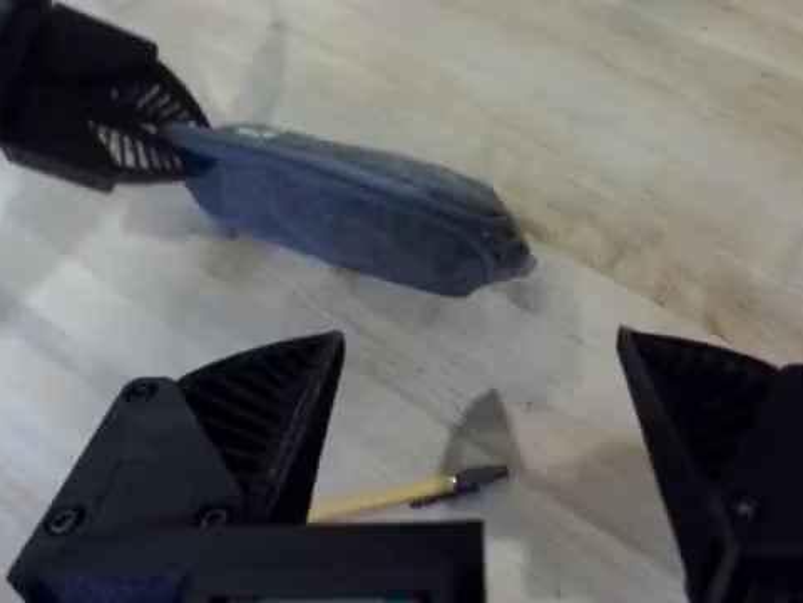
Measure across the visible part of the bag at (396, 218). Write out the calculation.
Actual size ≈ 20.9 cm
Edges: (209, 167), (533, 256)
Size in pixels = √((533 - 209)² + (256 - 167)²) = 336 px
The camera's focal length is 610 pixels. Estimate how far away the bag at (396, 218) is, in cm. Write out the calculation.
Distance from the camera = focal length × actual size / size in pixels = 610 × 20.9 / 336 = 37.9 cm
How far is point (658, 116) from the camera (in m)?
0.418
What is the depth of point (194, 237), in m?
0.447
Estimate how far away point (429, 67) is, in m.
0.453
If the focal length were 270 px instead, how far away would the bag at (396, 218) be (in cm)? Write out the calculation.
Distance from the camera = focal length × actual size / size in pixels = 270 × 20.9 / 336 = 16.8 cm
